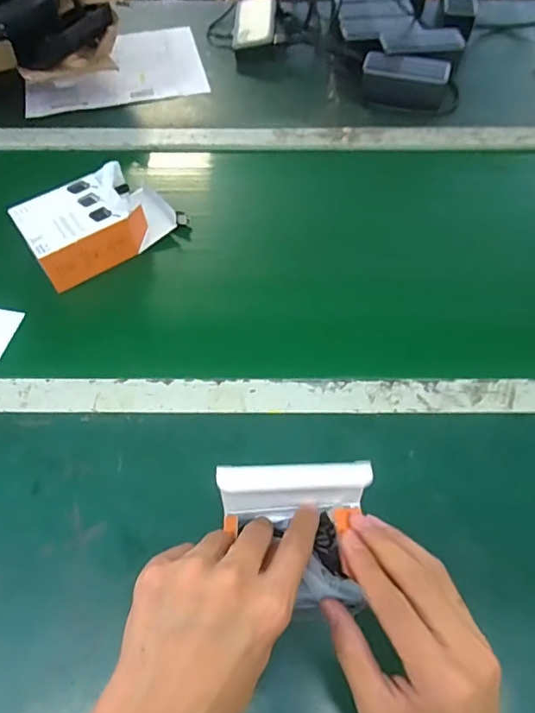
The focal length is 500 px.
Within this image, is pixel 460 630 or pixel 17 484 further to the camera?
pixel 17 484

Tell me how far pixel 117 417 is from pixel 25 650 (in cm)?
20.9

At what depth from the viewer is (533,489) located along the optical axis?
479mm

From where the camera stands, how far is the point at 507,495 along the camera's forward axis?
476 millimetres

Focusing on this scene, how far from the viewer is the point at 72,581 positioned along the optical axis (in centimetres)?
43.4

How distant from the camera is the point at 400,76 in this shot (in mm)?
766

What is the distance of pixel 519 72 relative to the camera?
2.792ft

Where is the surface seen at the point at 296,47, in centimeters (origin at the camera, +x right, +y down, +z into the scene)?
(5.0, -53.3, 86.1)

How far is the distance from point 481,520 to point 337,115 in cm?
63.5

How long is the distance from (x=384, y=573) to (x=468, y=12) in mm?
968

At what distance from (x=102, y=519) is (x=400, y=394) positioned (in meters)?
0.318

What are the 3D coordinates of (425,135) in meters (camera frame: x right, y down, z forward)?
(0.238, -0.332, 0.750)

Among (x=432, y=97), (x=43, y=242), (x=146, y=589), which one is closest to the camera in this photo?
(x=146, y=589)

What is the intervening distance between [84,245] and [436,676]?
53.0 cm

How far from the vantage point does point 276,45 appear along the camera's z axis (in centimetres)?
84.6

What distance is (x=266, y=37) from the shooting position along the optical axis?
2.734ft

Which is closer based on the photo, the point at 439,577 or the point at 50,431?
the point at 439,577

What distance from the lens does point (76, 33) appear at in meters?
0.716

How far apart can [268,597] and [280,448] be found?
0.242 m

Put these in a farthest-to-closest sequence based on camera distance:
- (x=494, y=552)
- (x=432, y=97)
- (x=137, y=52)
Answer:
(x=137, y=52) → (x=432, y=97) → (x=494, y=552)

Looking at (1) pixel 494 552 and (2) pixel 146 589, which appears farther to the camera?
(1) pixel 494 552

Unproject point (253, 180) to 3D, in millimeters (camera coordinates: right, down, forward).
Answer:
(-25, -305, 866)

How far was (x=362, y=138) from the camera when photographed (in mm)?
753
